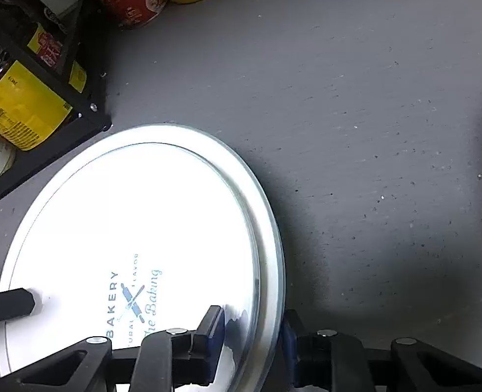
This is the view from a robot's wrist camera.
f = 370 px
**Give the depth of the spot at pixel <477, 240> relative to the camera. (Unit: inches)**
The distance from the camera to the spot at pixel <477, 240> is 6.1in.

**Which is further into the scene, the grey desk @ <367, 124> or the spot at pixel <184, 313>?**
Between the grey desk @ <367, 124> and the spot at pixel <184, 313>, the more distant from the lens is the grey desk @ <367, 124>.

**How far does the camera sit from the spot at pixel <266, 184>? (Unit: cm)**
From the viewpoint of this photo, the spot at pixel <266, 184> is 21.7cm away.

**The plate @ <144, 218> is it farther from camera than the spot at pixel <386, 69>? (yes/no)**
no

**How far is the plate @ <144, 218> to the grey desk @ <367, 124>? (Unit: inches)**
distance from the plate @ <144, 218> to the grey desk @ <367, 124> is roughly 5.5in

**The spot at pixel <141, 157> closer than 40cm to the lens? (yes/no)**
yes

